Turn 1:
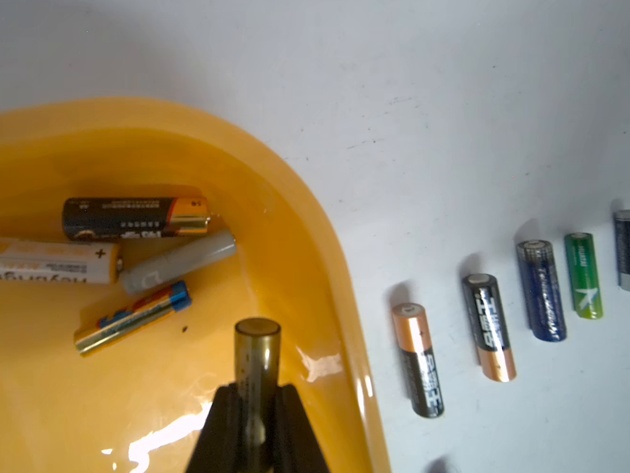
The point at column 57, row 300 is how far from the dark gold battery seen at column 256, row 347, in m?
0.086m.
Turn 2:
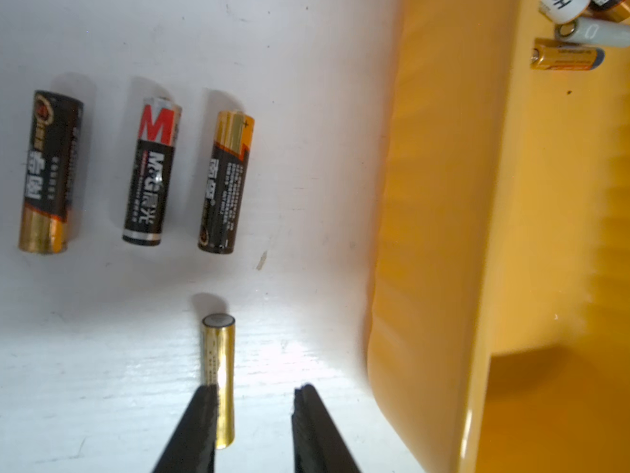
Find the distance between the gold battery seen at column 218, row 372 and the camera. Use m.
0.121m.
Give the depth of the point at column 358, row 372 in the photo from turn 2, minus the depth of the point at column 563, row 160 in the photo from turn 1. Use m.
-0.029m.
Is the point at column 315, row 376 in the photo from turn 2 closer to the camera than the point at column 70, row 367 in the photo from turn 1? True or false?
False.
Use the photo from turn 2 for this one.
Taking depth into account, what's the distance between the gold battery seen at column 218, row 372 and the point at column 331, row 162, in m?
0.092m.
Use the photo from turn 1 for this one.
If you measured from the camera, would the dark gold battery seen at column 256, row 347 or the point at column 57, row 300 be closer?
The dark gold battery seen at column 256, row 347.
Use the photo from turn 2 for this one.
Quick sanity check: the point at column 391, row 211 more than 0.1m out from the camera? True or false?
True.
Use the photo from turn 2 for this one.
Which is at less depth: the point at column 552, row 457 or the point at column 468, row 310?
The point at column 468, row 310.
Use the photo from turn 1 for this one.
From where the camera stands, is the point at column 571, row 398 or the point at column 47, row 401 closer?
The point at column 47, row 401.
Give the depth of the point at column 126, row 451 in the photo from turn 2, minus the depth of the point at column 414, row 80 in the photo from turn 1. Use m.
-0.031m.
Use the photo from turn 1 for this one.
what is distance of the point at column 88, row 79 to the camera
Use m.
0.104m.
